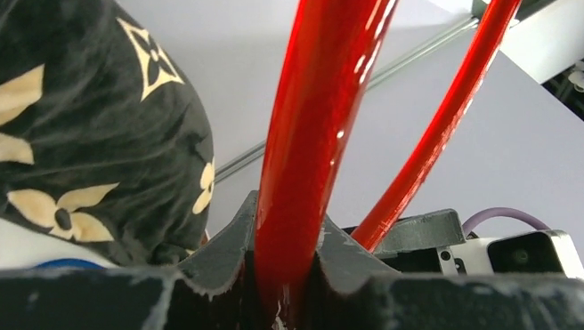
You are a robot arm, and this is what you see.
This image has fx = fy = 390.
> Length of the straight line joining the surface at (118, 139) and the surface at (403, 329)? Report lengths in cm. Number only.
49.1
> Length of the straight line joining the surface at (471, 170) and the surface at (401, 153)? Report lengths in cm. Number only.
17.2
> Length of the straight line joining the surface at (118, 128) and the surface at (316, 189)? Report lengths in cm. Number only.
44.4
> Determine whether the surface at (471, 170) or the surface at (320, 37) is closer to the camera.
surface at (320, 37)
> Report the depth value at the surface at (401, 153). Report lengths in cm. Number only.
101.0
